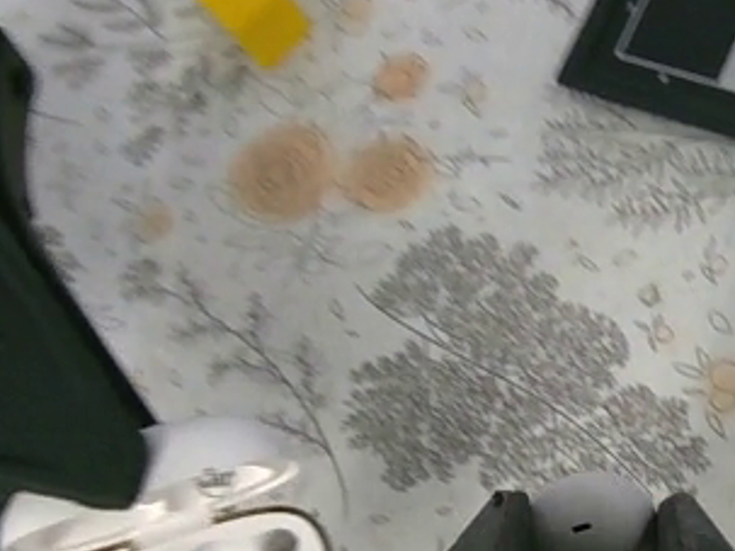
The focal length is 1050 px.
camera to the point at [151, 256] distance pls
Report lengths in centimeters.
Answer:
40.9
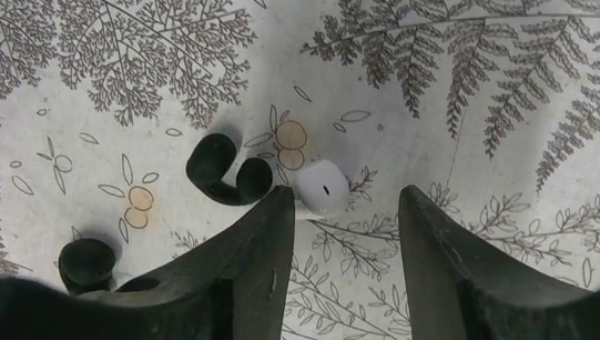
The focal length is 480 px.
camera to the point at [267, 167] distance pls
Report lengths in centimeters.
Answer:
15.7
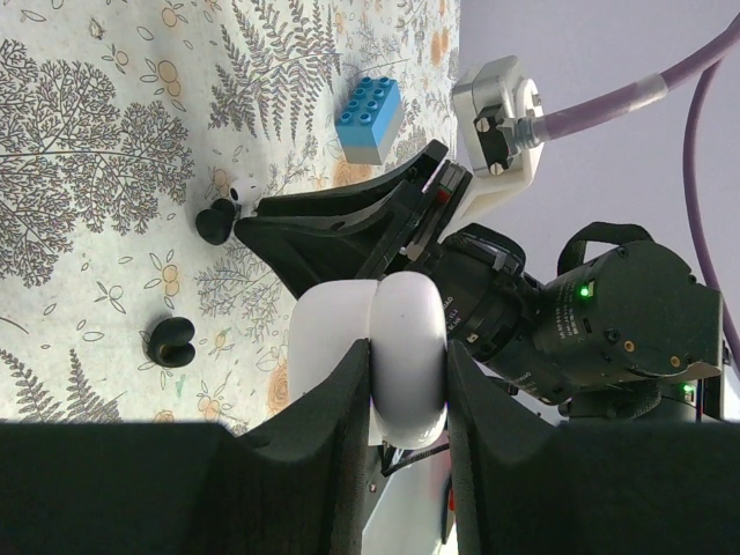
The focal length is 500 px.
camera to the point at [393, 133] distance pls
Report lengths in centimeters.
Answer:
42.5
